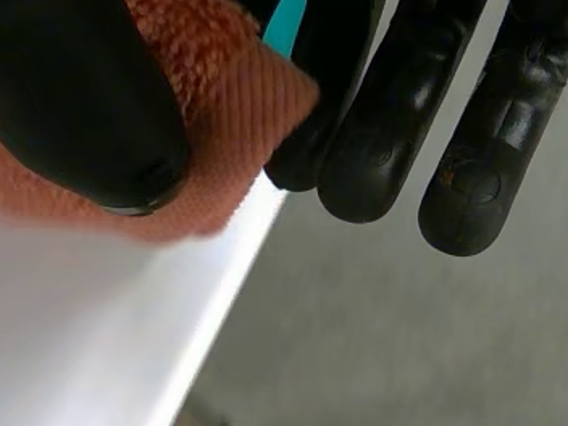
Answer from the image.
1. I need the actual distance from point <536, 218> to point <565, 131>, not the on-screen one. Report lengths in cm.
12.9 cm
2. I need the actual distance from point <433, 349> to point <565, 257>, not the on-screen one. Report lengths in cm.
28.7 cm
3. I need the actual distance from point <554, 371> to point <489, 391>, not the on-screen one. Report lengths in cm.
12.1 cm
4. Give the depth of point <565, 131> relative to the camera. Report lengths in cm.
72.3 cm
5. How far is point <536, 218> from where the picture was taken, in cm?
80.7 cm
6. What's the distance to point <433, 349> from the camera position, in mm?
1029 mm
